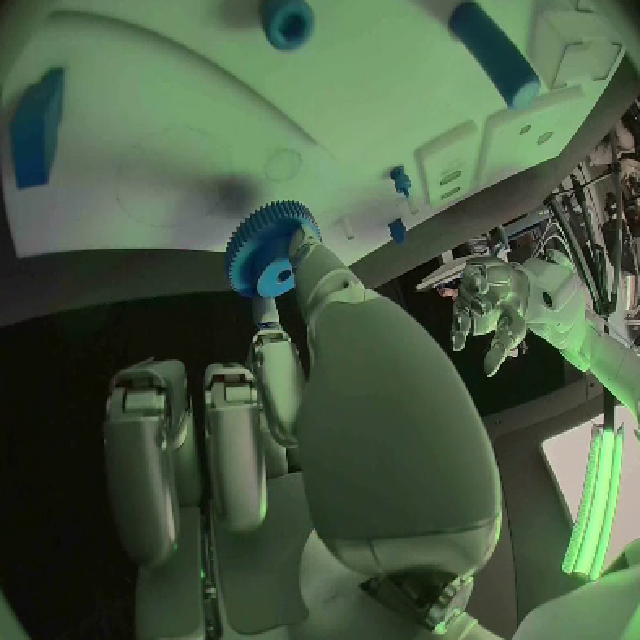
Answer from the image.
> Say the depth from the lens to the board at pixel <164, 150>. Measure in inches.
2.9
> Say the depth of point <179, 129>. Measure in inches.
2.7
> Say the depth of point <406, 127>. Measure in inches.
4.6
